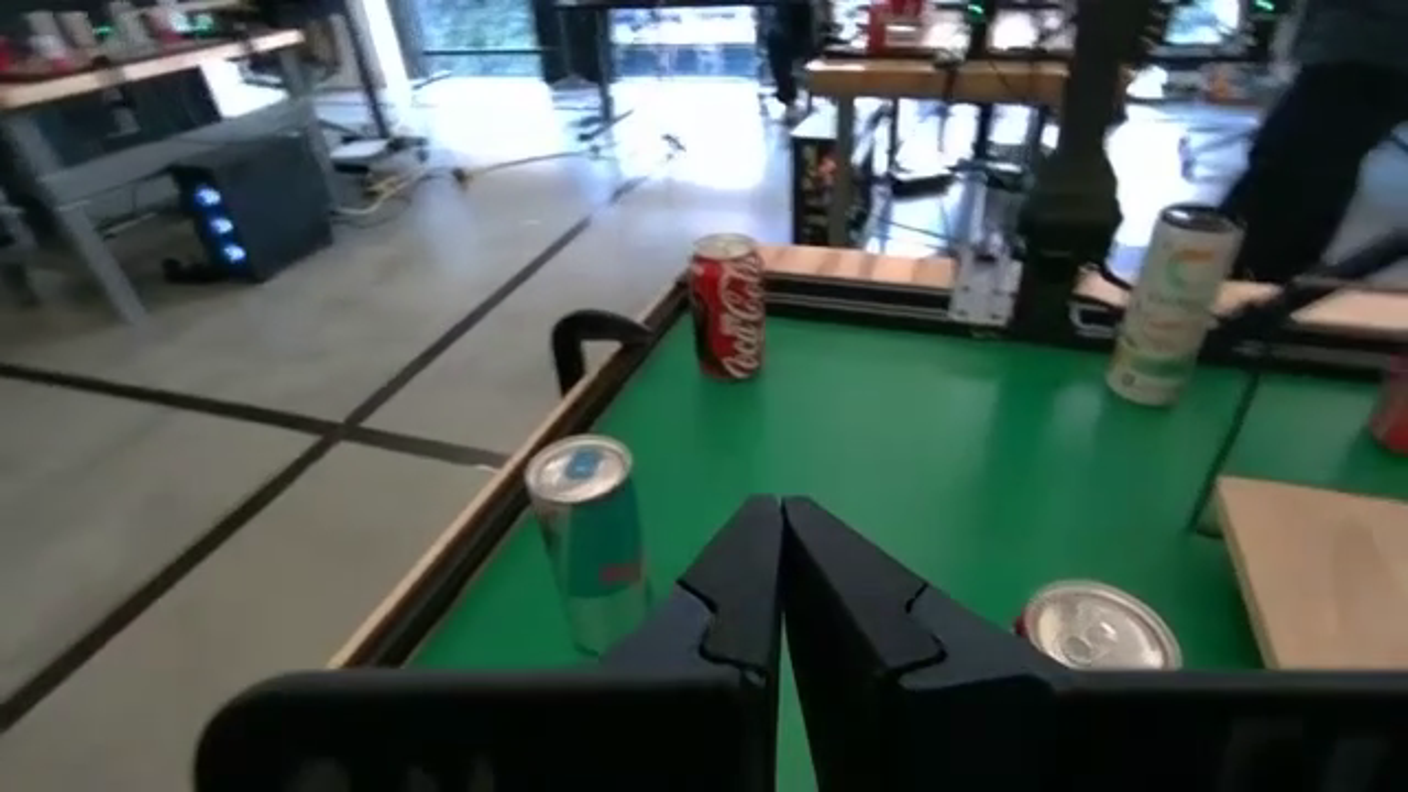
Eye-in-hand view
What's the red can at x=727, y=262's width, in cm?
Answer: 7 centimeters
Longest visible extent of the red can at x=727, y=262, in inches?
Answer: 6 inches
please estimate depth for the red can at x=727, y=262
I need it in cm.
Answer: 68 centimeters
